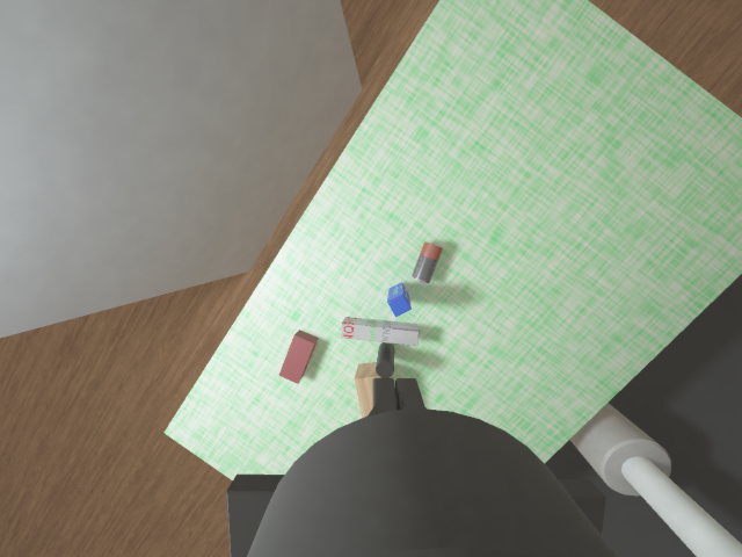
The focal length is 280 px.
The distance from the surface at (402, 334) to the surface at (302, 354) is 0.148m.
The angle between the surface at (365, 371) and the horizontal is 89°.
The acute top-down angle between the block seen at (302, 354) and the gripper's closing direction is 68°.
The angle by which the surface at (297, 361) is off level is 0°.
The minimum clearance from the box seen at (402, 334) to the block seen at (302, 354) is 0.042m.
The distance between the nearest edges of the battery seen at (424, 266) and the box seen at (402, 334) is 0.063m.
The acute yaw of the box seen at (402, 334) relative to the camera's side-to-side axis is 4°.
